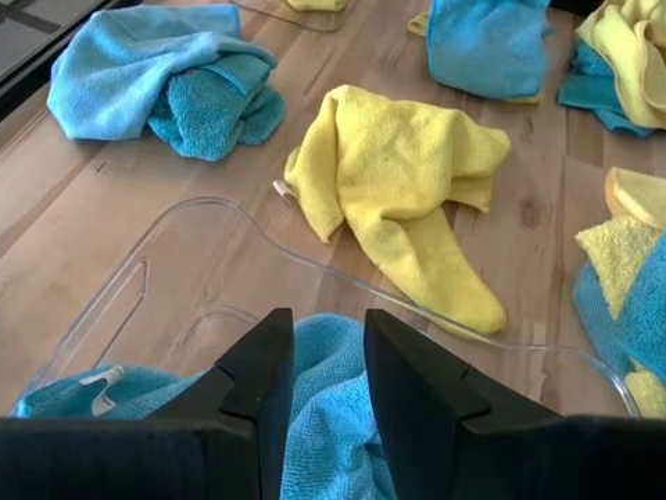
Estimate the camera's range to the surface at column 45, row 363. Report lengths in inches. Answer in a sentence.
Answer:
The surface at column 45, row 363 sits 10.9 inches from the camera.
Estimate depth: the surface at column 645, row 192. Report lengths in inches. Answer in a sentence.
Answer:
In this image, the depth of the surface at column 645, row 192 is roughly 15.8 inches.
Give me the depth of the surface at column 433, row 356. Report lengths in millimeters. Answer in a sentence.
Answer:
The surface at column 433, row 356 sits 79 millimeters from the camera.
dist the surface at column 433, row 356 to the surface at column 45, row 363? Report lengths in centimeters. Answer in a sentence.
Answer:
The vector from the surface at column 433, row 356 to the surface at column 45, row 363 has a length of 29.2 centimeters.
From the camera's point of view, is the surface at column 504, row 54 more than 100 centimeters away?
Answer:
no
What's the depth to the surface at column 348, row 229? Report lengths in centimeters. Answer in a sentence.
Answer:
The estimated depth of the surface at column 348, row 229 from the camera is 38.3 centimeters.
